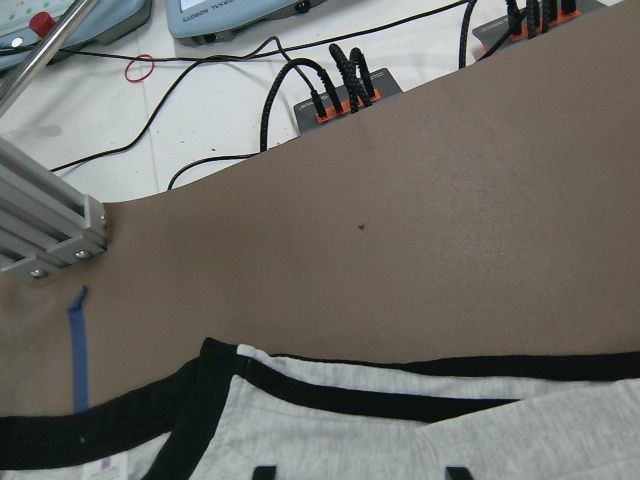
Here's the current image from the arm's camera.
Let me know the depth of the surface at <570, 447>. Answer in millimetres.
Roughly 192 mm.
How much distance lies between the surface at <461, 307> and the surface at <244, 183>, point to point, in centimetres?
Around 15.5 cm.
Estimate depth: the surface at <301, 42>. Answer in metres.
Looks like 0.492 m.
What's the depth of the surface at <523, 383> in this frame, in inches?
It's about 8.2 in away.
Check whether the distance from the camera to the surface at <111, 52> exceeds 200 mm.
Yes
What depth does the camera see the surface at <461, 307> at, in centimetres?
Roughly 23.3 cm from the viewpoint.
